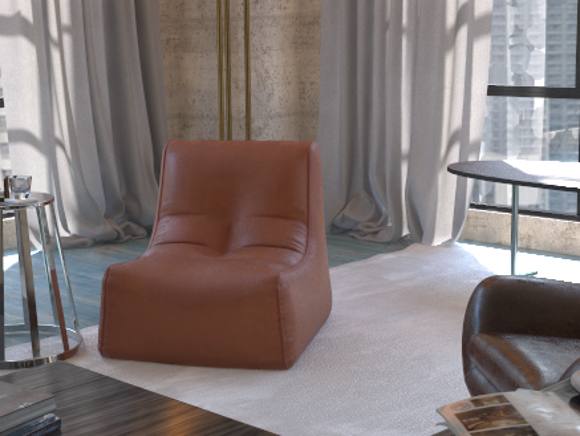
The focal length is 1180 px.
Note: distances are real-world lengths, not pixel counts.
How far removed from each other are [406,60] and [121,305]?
2.75m

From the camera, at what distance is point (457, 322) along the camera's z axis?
16.2 feet

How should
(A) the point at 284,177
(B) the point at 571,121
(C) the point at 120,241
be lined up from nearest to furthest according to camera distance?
1. (A) the point at 284,177
2. (B) the point at 571,121
3. (C) the point at 120,241

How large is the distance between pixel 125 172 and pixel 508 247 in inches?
86.0

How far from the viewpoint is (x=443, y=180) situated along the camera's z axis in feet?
21.1

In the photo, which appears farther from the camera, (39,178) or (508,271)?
(39,178)

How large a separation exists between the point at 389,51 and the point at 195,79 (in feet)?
4.40

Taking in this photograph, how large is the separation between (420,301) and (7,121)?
251cm

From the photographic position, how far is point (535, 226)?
21.1 ft

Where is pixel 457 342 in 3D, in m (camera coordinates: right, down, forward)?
(0.64, 0.48, 4.67)

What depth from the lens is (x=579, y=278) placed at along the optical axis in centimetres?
574

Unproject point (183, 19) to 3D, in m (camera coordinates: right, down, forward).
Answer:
(-0.66, -1.23, 7.28)

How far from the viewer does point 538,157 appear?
642 centimetres

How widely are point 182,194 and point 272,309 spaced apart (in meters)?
0.85

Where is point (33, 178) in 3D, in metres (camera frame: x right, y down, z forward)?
(-1.43, -0.22, 6.46)

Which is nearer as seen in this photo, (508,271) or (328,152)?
(508,271)

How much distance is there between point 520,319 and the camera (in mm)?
3283

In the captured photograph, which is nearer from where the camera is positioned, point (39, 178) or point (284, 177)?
point (284, 177)

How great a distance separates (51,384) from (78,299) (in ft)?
7.44

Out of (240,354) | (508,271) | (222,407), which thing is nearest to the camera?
(222,407)

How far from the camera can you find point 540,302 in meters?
3.30

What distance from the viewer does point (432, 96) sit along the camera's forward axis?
6.37 metres

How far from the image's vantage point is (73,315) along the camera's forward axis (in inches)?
184
